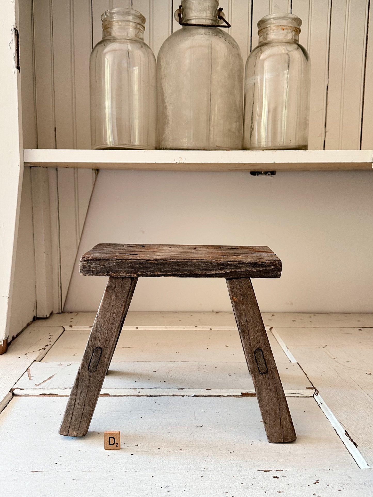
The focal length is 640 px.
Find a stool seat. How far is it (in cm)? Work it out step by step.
Location: (180, 261)
Edges: (81, 260), (280, 261)
Size in pixels = √((280 − 81)² + (261 − 260)²) = 199 px
Real size ≈ 23.0 cm
Depth = focal length × real size ÷ size in pixels = 640 × 23.0 ÷ 199 = 74.0 cm
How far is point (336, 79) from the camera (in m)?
1.074
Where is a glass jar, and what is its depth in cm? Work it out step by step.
Location: (123, 84)
Edges: (120, 7), (124, 147)
Size in pixels = √((124 − 120)² + (147 − 7)²) = 140 px
Real size ≈ 21.4 cm
Depth = focal length × real size ÷ size in pixels = 640 × 21.4 ÷ 140 = 97.8 cm
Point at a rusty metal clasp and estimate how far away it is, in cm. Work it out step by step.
Location: (204, 26)
Edges: (174, 17), (229, 23)
Size in pixels = √((229 − 174)² + (23 − 17)²) = 55 px
Real size ≈ 8.3 cm
Depth = focal length × real size ÷ size in pixels = 640 × 8.3 ÷ 55 = 96.6 cm
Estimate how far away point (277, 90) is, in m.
0.966
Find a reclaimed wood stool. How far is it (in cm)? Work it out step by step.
Location: (182, 267)
Edges: (97, 315), (262, 323)
Size in pixels = √((262 − 97)² + (323 − 315)²) = 165 px
Real size ≈ 19.4 cm
Depth = focal length × real size ÷ size in pixels = 640 × 19.4 ÷ 165 = 75.2 cm
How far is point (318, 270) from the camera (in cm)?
113.1
